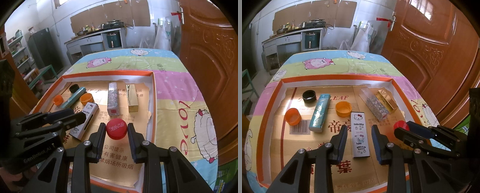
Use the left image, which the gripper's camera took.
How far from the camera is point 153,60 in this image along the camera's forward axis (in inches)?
12.34

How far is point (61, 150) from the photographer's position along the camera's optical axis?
0.199ft

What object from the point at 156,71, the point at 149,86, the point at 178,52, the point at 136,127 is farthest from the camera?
the point at 178,52

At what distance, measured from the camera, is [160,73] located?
9.66 inches

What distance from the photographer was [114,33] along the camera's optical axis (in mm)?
1271

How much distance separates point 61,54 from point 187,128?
3089 mm

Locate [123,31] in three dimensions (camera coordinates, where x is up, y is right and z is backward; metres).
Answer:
(1.227, 0.108, -1.269)

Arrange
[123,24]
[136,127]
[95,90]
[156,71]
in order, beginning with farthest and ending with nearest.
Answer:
[123,24], [156,71], [95,90], [136,127]

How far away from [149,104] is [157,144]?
0.077m

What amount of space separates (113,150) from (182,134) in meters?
0.118

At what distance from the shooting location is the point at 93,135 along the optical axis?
3.67 inches

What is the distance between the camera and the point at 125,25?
1.336 meters

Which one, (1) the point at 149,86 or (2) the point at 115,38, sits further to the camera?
(2) the point at 115,38

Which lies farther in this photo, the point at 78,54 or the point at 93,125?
the point at 78,54

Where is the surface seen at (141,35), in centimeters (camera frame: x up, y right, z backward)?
(131.4, 47.8, -143.7)

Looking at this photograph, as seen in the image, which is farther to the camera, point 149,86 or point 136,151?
point 149,86

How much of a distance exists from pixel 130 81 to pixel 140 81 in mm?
26

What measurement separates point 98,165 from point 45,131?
0.091 m

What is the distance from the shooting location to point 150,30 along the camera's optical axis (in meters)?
1.299

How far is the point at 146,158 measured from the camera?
0.062 m

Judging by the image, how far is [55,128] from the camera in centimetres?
8.4

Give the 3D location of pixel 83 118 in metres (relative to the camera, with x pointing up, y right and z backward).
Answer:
(-0.027, -0.054, -0.136)

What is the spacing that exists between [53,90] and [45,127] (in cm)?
22.7
